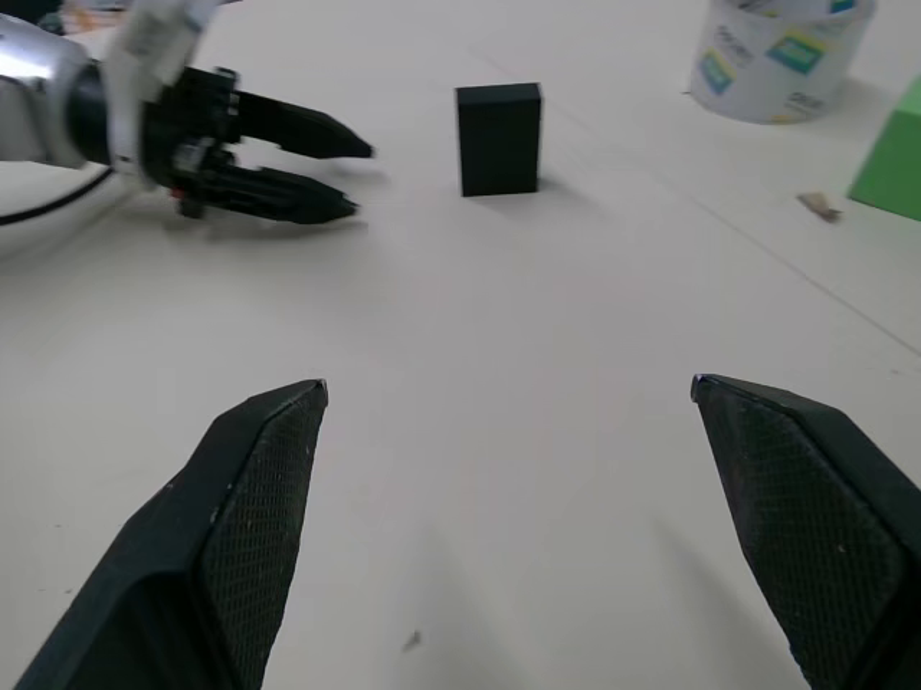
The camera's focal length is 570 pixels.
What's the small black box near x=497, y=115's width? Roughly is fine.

Something like 43 millimeters.

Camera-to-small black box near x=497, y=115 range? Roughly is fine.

Approximately 290 millimeters.

